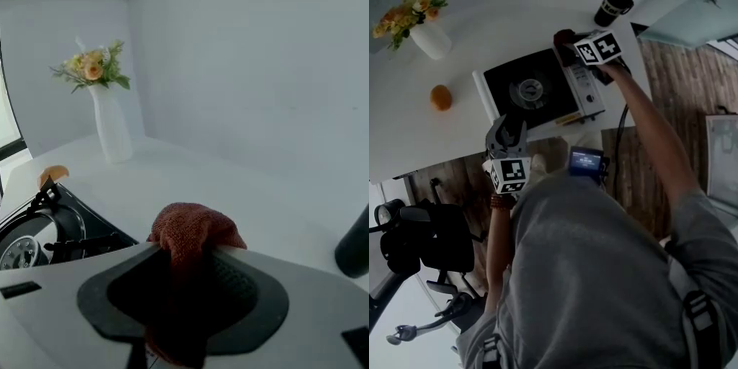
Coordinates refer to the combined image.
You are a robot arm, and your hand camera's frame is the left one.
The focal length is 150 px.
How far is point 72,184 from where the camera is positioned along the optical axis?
14.01 inches

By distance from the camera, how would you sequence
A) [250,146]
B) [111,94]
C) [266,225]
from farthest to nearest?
[250,146] > [111,94] > [266,225]

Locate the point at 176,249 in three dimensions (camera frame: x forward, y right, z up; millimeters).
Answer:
(93, -5, -41)

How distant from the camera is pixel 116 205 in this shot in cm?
29.3

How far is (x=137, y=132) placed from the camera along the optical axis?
53.35 inches

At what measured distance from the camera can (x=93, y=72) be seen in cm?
24.5

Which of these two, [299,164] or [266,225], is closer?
[266,225]

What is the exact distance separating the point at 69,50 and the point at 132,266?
56.00 inches

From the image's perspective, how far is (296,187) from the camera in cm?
31.6

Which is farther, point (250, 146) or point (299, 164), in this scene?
point (250, 146)

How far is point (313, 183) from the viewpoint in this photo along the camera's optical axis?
621mm

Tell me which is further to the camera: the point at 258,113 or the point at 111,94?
the point at 258,113

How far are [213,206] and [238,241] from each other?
17.2 centimetres

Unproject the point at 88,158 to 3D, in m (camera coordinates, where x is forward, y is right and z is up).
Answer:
(0.482, -0.346, 0.088)

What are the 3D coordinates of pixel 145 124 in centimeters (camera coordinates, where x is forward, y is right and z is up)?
(132.4, -37.1, 57.4)

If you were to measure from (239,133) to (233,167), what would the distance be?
49.4 centimetres

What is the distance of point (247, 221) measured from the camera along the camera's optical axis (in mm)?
249

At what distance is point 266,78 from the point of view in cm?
53.4

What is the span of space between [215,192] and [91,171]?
0.36 m

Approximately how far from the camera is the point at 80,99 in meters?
0.91

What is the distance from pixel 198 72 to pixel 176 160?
2.193ft

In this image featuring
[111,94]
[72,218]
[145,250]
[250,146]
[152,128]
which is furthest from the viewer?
[152,128]

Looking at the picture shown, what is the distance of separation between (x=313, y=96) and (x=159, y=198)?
0.72 metres
